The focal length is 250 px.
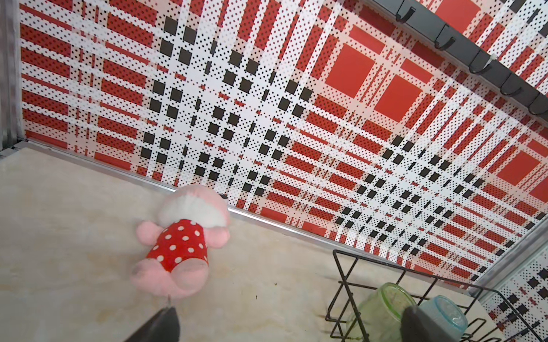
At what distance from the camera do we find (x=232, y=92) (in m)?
0.48

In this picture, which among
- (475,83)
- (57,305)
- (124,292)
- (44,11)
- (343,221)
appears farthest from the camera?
(343,221)

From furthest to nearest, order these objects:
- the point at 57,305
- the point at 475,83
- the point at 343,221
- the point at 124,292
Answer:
the point at 343,221 > the point at 475,83 > the point at 124,292 > the point at 57,305

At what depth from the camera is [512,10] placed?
0.41m

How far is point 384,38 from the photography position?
0.44 meters

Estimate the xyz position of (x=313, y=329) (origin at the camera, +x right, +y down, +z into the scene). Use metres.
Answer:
(0.065, 0.241, 0.397)

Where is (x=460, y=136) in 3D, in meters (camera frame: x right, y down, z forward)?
(0.406, -0.070, 0.524)

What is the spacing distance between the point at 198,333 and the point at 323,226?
40.4 cm

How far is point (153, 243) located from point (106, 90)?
0.28 metres

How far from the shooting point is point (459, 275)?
2.345ft

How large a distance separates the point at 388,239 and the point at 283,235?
32.2 cm

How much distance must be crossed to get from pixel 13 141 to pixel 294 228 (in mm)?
573

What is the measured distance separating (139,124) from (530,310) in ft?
3.39

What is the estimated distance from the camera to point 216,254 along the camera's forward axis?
1.448 feet

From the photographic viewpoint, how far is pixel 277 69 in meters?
0.46

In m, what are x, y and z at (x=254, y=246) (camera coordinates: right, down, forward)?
(-0.036, 0.140, 0.492)

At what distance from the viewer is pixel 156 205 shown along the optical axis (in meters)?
0.47

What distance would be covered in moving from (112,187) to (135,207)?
2.29 inches

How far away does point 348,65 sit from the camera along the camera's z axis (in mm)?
459

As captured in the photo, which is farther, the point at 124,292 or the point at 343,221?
the point at 343,221

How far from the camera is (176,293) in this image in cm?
32.5

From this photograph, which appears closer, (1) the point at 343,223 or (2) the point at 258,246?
(2) the point at 258,246

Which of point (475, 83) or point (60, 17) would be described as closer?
point (60, 17)
